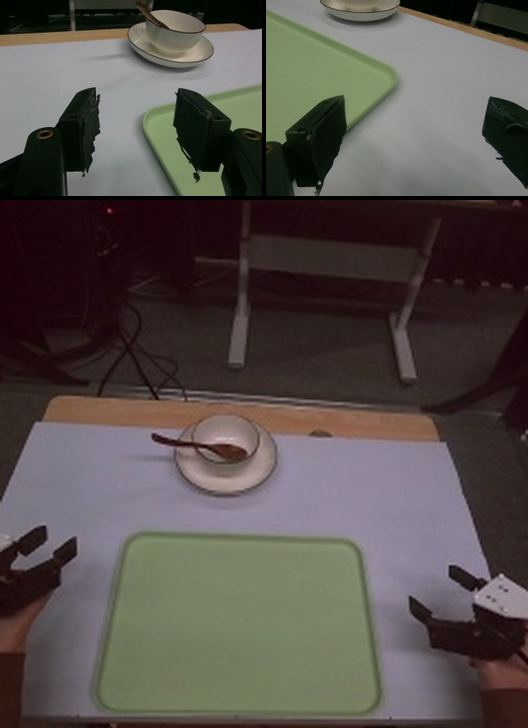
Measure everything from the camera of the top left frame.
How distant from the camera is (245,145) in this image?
0.07 m

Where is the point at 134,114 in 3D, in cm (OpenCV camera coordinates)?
(0.4, 2.4, 26.3)

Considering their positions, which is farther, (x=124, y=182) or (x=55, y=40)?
(x=55, y=40)

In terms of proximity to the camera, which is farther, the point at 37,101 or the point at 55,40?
the point at 55,40

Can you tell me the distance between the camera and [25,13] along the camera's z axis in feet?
5.45

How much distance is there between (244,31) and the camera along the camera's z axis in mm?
589

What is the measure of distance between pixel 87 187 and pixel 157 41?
278 millimetres

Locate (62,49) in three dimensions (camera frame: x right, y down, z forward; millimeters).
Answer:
(-139, -100, 363)

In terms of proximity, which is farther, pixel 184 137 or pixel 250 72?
pixel 250 72

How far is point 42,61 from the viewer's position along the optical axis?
324 mm

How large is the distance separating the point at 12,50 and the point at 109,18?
6.662ft

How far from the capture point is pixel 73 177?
0.613 ft

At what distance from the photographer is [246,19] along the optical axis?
4.270 feet

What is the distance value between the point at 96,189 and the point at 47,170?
147 mm

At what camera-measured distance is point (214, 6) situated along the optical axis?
57.80 inches

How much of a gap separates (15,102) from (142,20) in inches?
88.79

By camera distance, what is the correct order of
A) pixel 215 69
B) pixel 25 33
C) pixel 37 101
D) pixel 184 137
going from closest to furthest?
pixel 184 137 < pixel 37 101 < pixel 215 69 < pixel 25 33

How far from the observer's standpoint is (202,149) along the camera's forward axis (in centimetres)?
8.0

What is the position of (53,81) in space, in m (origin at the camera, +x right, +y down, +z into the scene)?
(-0.126, -0.027, 0.289)

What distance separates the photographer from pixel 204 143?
79 millimetres

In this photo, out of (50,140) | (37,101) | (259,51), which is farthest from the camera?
(259,51)

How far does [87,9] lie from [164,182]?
71.11 inches

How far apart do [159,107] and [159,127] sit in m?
0.03
